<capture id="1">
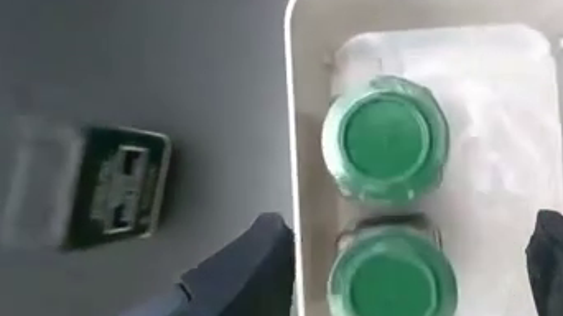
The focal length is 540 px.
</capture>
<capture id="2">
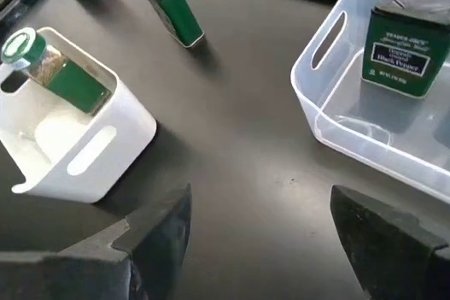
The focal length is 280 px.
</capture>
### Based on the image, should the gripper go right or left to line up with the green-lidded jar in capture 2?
Left.

